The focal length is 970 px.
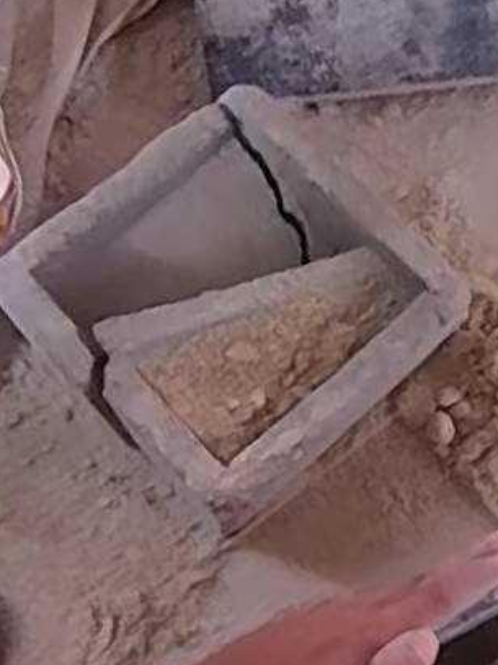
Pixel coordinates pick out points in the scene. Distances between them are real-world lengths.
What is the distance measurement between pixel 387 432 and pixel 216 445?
134 mm

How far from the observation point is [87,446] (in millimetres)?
627

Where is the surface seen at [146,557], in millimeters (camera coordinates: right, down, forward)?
(-61, 136, 602)

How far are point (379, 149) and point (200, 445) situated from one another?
0.271 m

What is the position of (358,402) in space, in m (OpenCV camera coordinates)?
(0.060, 0.038, 0.532)

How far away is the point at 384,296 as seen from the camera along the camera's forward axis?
22.19 inches

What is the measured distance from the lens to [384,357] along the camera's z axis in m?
0.536

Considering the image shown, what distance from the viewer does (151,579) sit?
23.55 inches

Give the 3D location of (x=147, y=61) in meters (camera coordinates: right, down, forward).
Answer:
(-0.073, -0.198, 0.713)

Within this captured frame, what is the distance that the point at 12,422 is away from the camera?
640 mm

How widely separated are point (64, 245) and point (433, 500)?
275 mm

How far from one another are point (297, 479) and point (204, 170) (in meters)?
0.199

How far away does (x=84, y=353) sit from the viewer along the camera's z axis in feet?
1.829

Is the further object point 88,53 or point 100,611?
point 88,53

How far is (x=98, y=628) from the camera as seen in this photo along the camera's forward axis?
0.592m

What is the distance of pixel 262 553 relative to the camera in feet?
1.975

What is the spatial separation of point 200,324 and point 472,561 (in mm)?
196

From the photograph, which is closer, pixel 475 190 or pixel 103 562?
pixel 103 562

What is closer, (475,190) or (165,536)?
(165,536)

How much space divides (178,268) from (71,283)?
68mm

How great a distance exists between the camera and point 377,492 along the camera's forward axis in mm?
609
